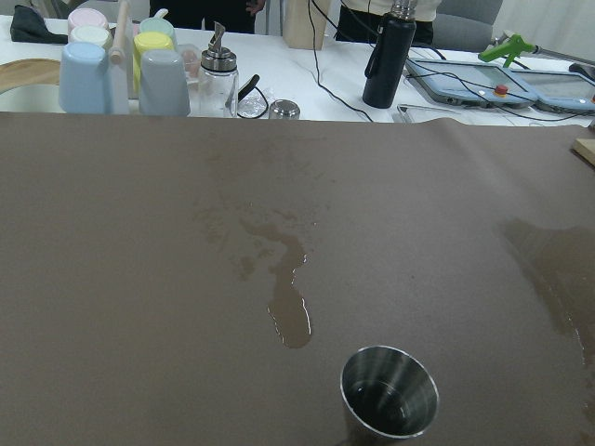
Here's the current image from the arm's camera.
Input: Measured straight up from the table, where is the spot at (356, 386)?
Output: It's 0.094m up.
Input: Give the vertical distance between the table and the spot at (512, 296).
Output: It's 0.000m up.
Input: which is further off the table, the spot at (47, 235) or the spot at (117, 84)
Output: The spot at (117, 84) is higher.
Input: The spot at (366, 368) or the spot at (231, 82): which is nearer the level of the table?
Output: The spot at (231, 82) is lower.
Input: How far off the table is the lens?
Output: It's 0.300m up.
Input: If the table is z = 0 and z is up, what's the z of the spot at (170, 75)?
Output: Its height is 0.037m.
